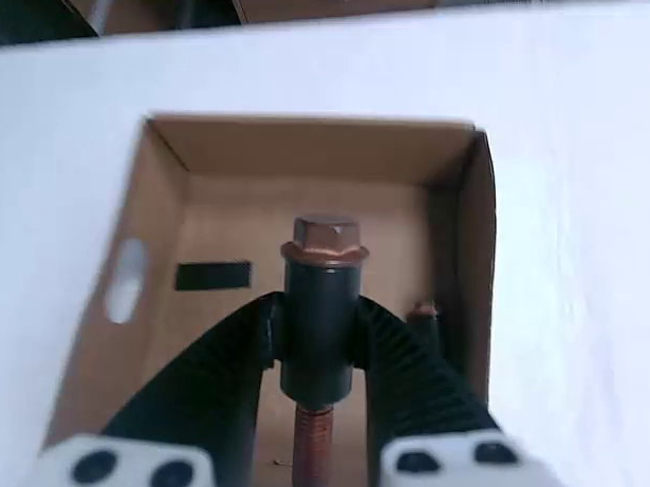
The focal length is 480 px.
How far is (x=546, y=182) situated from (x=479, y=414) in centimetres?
24.1

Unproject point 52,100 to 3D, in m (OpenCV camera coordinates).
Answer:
(-0.217, -0.114, 0.385)

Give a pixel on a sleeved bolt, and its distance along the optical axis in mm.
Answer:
(323, 247), 125 mm

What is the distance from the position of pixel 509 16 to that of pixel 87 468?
37.9 centimetres

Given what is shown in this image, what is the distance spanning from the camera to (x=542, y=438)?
24.1 centimetres

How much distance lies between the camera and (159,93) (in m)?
0.370

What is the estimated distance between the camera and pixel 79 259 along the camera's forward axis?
32.4cm

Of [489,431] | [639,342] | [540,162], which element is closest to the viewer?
[489,431]

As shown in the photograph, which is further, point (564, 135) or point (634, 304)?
point (564, 135)

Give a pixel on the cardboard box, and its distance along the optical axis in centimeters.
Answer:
[307,152], 29.1 centimeters

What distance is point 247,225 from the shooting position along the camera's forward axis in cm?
31.1

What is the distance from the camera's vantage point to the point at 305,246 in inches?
4.98

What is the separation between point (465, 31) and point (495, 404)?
0.850 feet

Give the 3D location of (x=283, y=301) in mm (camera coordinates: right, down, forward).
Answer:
(-12, 16, 135)

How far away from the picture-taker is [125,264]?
0.317 metres

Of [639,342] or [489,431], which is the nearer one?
[489,431]

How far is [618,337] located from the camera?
252mm

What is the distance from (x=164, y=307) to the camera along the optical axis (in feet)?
0.986

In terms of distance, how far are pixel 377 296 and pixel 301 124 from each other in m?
0.108
